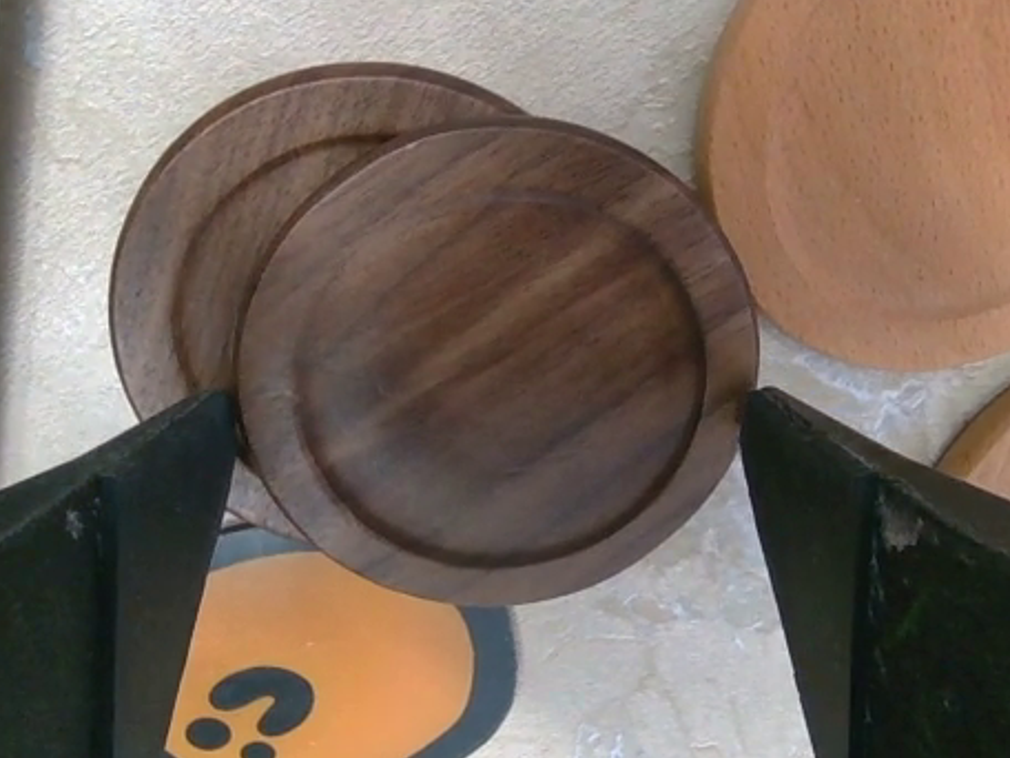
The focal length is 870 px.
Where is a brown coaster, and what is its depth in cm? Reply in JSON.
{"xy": [501, 346], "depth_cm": 14.3}
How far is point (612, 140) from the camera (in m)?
0.135
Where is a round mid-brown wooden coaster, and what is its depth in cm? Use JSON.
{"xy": [944, 136], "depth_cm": 14.8}
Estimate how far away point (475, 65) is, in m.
0.144
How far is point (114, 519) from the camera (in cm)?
10.3
